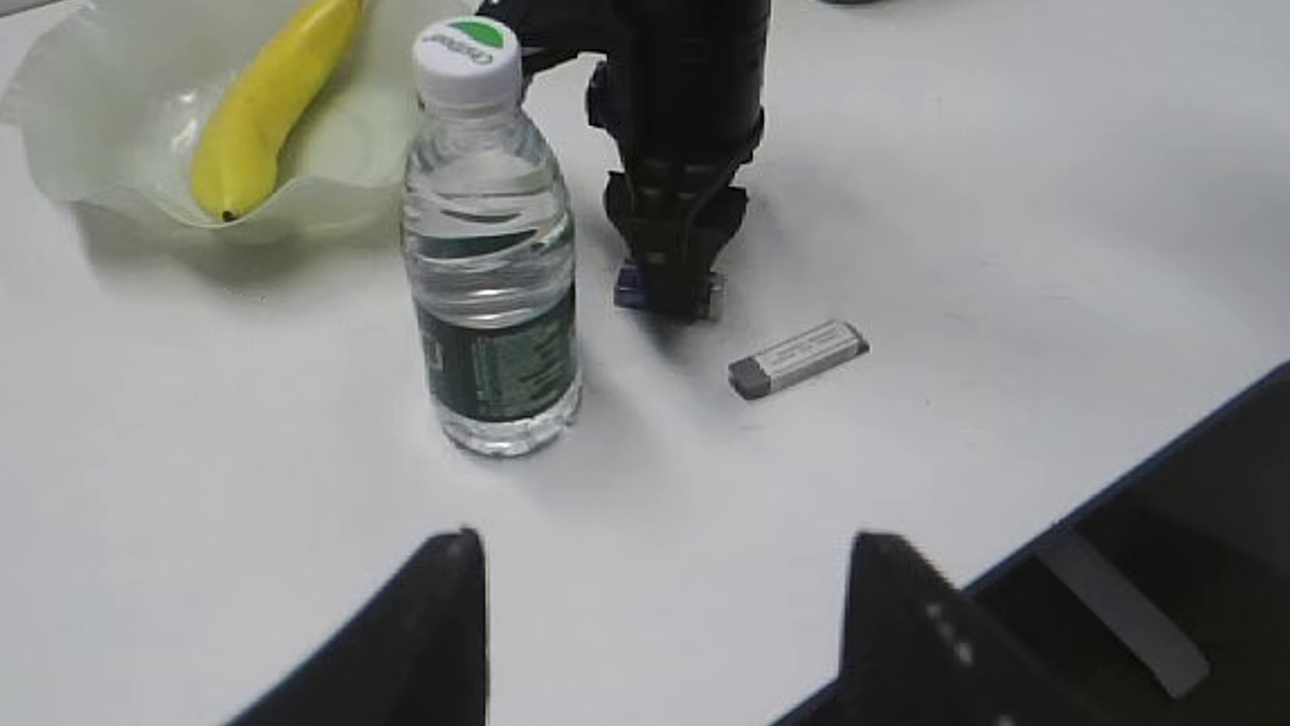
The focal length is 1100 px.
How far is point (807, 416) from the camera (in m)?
0.45
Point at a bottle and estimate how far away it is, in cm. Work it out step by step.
Position in the image: (486, 198)
Edges: (403, 240), (571, 233)
Size in pixels = √((571 - 403)² + (240 - 233)²) = 168 px
True size ≈ 5.5 cm
Distance = focal length × true size / size in pixels = 1100 × 5.5 / 168 = 36.0 cm
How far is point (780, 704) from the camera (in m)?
0.37
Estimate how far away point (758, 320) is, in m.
0.48
